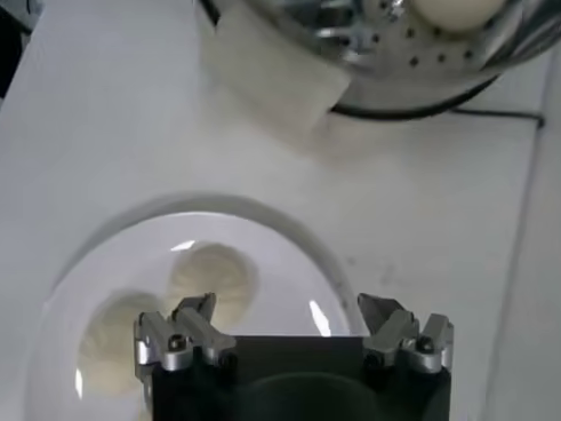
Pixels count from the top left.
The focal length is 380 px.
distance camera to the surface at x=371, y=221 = 42.5 cm
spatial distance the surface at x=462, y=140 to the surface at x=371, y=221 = 15.4 cm
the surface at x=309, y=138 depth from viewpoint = 42.3 cm
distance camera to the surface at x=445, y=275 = 43.2 cm
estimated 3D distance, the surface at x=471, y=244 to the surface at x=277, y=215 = 23.2 cm
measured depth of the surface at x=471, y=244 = 44.2 cm
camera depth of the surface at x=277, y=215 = 40.8 cm
